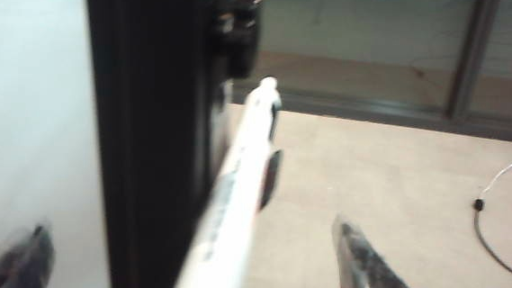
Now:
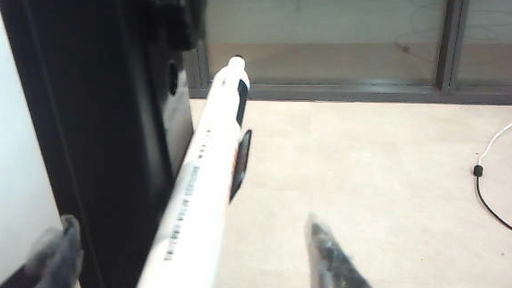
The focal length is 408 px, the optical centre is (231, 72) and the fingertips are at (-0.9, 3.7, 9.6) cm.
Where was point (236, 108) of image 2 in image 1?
[268, 129]
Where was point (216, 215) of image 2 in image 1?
[245, 226]
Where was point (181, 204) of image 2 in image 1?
[217, 214]
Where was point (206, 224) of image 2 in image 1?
[237, 233]
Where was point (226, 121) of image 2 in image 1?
[259, 140]
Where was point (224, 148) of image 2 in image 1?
[255, 166]
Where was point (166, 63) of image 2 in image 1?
[217, 85]
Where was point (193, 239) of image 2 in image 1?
[226, 245]
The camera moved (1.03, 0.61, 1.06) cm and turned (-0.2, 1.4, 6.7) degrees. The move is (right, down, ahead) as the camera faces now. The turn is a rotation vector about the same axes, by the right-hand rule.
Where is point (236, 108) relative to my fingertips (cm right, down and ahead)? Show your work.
In image 1: (268, 129)
Lens distortion: small
With the camera's turn undone = (268, 129) rotated by (0.2, -1.4, -6.7) degrees = (264, 123)
Disparity in x = 264 − 236 = 28 px
Pixels from centre = 264 − 231 = 33 px
Depth = (focal length × move right − pixels from centre × move ahead) / disparity = (408 × 1.03 − 33 × 1.06) / 28 = (420.24 − 34.98) / 28 = 385.26 / 28 = 13.8 cm
Right of the camera = (x − centre x) × depth / focal length = (236 − 231) × 13.8 / 408 = 0.2 cm
Down from the camera = (y − centre y) × depth / focal length = (108 − 72) × 13.8 / 408 = 1.2 cm
Offset = (right, down, depth) − fingertips = (0.2, 1.2, 13.8) − (-0.9, 3.7, 9.6) = (1.1, -2.5, 4.2) cm
Is that point where the fingertips would close? no
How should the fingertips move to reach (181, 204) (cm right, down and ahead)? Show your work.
In image 1: (217, 214)
Lens distortion: small
With the camera's turn undone = (217, 214) rotated by (0.2, -1.4, -6.7) degrees = (224, 214)
Disparity in x = 224 − 181 = 43 px
Pixels from centre = 224 − 231 = -7 px
Depth = (focal length × move right − pixels from centre × move ahead) / disparity = (408 × 1.03 − (-7) × 1.06) / 43 = (420.24 − (-7.42)) / 43 = 427.66 / 43 = 9.9 cm
Right of the camera = (x − centre x) × depth / focal length = (181 − 231) × 9.9 / 408 = -1.2 cm
Down from the camera = (y − centre y) × depth / focal length = (204 − 72) × 9.9 / 408 = 3.2 cm
Offset = (right, down, depth) − fingertips = (-1.2, 3.2, 9.9) − (-0.9, 3.7, 9.6) = (-0.3, -0.5, 0.3) cm
Is that point where the fingertips would close? maybe
